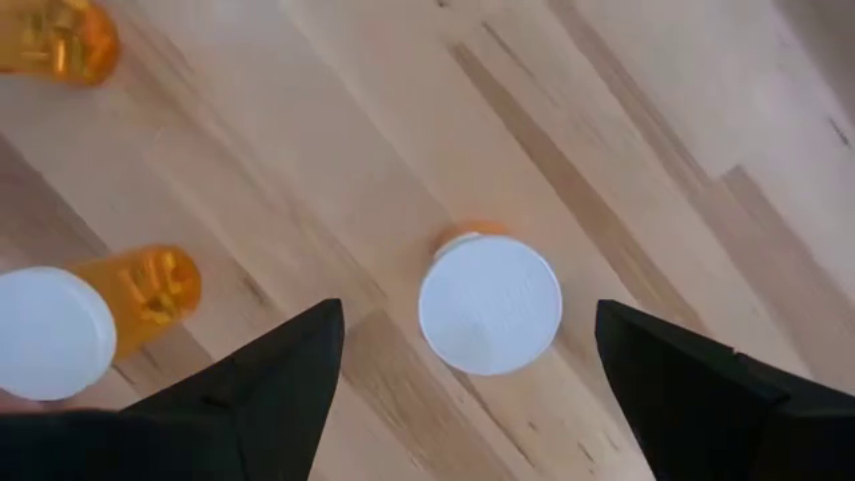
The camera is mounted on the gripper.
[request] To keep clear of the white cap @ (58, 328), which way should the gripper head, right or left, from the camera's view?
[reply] right
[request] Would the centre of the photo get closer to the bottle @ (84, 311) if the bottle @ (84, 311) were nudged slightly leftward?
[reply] no
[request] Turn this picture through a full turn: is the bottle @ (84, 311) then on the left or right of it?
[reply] left
